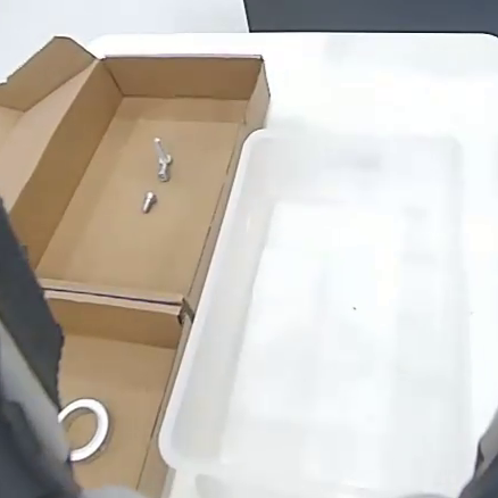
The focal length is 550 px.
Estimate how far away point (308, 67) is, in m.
0.710
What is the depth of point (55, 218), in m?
0.605
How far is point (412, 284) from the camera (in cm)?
50.1
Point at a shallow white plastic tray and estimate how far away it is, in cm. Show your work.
Location: (322, 392)
Edge pixels: (192, 326), (466, 334)
Size in pixels = sqrt((466 - 192)^2 + (334 - 326)^2) = 274 px
True size: about 23.5 cm
Distance = focal length * true size / size in pixels = 550 * 23.5 / 274 = 47.2 cm
